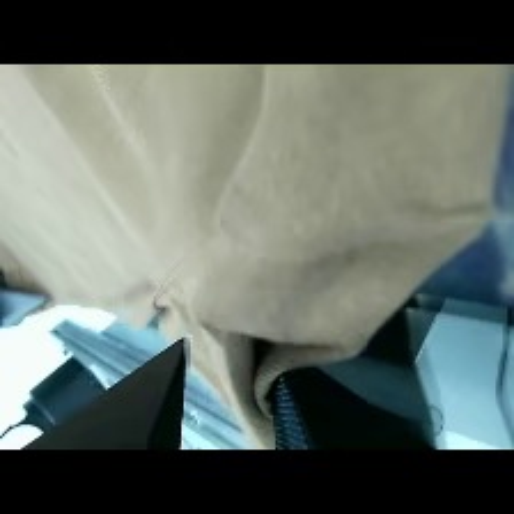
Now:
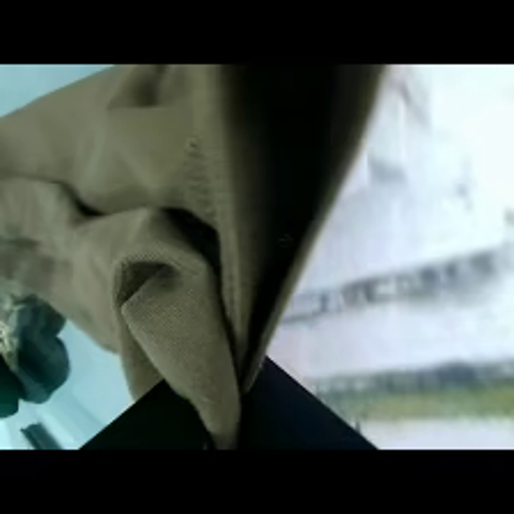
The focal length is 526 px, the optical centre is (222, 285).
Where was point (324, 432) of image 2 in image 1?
on the gripper
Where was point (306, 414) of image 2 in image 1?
on the gripper
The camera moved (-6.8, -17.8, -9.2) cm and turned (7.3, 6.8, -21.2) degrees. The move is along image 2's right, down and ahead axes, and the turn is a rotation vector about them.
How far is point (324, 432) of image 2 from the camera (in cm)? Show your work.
In image 1: it moves with the camera, so can't triangulate
Depth by eye ≈ 12.9 cm
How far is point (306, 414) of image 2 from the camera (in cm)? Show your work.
In image 1: it moves with the camera, so can't triangulate
Depth by eye ≈ 13.7 cm
